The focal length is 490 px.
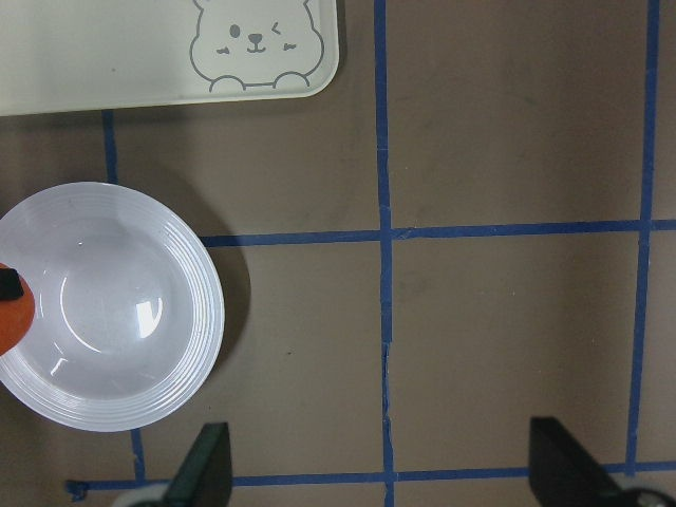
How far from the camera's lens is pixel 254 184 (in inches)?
17.44

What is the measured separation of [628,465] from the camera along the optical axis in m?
0.483

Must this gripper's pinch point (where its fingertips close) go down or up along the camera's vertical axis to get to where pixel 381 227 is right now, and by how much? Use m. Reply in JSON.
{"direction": "up", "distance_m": 0.081}

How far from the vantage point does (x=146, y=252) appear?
1.447 ft

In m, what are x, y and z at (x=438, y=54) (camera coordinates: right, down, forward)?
(0.085, -0.173, 0.425)

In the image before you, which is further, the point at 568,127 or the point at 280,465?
the point at 280,465

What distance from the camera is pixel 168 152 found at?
0.439m

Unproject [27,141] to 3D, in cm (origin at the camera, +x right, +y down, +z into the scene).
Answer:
(-28.0, -10.1, 43.9)

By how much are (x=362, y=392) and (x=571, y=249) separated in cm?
23.6

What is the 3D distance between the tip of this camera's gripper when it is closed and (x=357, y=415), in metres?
0.331

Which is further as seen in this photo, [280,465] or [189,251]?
[280,465]

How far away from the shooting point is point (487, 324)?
0.461 m

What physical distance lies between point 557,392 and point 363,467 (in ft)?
0.659

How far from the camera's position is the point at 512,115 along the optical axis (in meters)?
0.432

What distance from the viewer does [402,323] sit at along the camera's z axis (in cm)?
46.2

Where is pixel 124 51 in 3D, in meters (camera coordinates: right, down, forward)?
(-0.186, -0.175, 0.423)

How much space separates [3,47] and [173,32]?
0.150 metres

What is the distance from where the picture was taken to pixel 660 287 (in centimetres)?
45.5

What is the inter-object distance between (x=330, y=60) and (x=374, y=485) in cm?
40.3

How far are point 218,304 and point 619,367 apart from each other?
0.380m

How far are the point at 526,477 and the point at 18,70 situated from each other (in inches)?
23.80

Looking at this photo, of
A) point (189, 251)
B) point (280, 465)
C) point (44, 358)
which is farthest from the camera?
point (280, 465)

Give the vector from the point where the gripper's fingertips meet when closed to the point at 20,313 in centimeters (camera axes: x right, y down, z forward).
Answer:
(-23.5, -1.6, 18.2)

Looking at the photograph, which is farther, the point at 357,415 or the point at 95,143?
the point at 357,415

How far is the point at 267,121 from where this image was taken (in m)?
0.435

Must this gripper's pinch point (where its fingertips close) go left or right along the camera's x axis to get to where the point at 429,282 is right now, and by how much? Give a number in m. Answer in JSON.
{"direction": "right", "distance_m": 0.071}

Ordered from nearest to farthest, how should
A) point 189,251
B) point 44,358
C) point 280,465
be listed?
point 189,251 < point 44,358 < point 280,465
